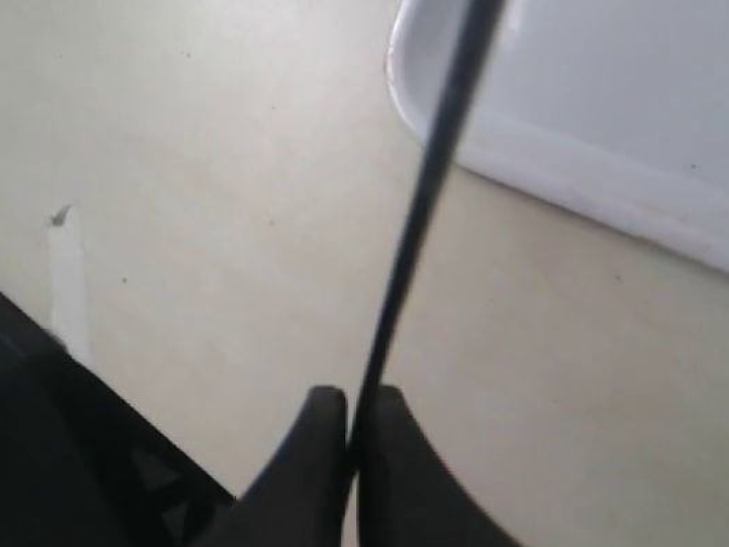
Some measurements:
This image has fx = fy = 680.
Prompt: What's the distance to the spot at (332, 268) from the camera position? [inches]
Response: ~8.9 inches

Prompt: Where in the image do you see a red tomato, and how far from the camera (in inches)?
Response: no red tomato in view

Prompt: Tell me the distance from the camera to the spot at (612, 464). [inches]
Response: ~7.5 inches

